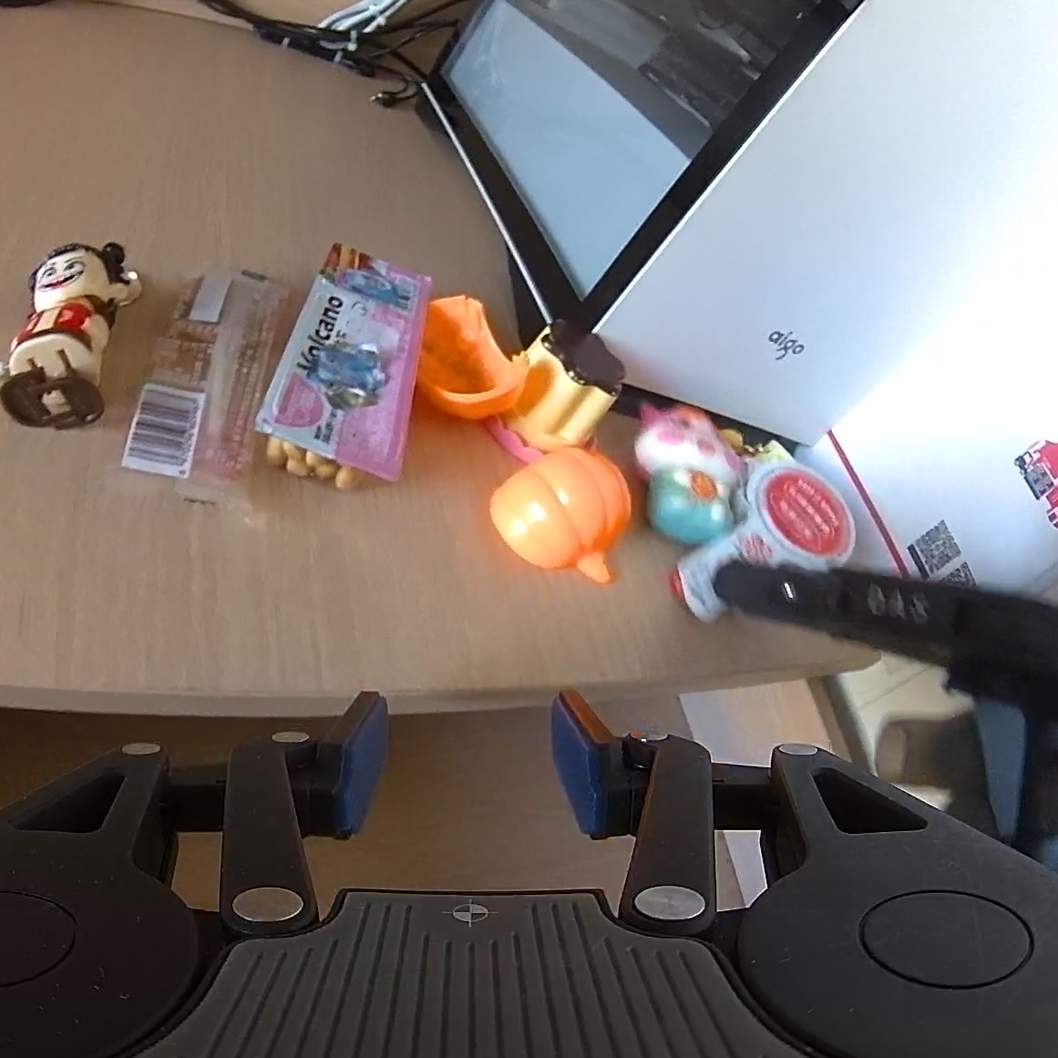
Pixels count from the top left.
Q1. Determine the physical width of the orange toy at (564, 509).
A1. 0.050 m.

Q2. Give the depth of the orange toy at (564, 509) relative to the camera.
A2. 0.234 m.

